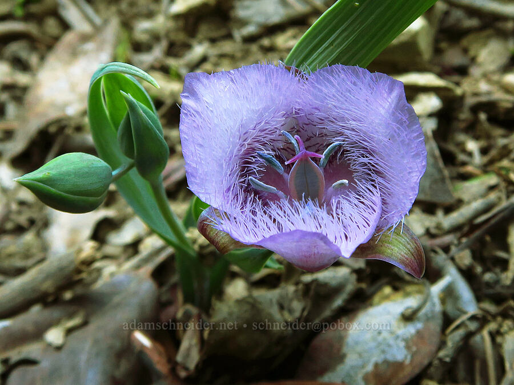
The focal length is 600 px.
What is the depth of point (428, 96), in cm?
13.6
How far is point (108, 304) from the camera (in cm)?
11.0
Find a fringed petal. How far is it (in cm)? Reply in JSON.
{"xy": [370, 131], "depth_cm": 8.6}
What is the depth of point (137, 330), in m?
0.105
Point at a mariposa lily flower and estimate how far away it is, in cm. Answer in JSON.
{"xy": [303, 160], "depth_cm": 8.7}
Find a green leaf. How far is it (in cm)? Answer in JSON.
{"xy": [109, 138], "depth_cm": 9.7}
